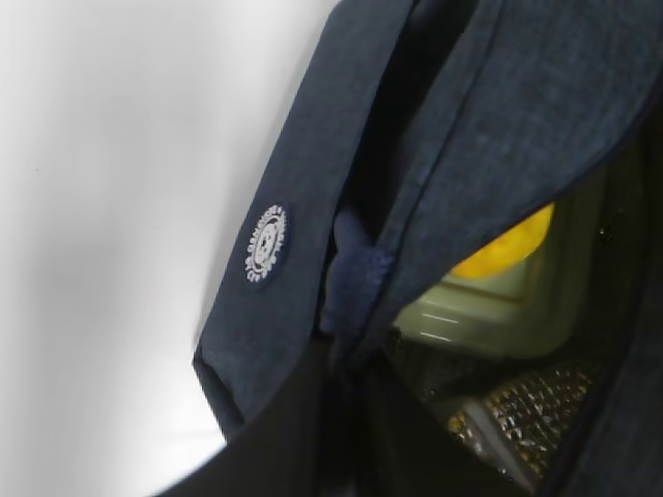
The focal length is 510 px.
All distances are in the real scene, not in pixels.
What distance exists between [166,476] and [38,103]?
0.221 m

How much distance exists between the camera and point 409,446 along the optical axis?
7.4 centimetres

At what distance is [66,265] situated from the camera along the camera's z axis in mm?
285

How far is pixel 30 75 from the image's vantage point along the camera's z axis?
0.963 ft

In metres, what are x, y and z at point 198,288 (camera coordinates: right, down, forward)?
(-0.077, 0.033, 0.293)

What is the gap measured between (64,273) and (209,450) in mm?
126

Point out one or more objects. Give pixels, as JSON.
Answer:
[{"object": "lunch box", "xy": [482, 304]}]

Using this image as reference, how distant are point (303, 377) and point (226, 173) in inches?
8.75

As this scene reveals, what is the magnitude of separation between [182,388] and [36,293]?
95mm

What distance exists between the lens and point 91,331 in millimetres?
282

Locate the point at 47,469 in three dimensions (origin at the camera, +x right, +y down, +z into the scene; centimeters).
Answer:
(-15.0, 12.6, 27.1)

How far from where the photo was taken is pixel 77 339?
0.281m

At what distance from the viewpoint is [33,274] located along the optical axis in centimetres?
28.2

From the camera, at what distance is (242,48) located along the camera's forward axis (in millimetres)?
313

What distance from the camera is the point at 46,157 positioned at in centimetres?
29.0
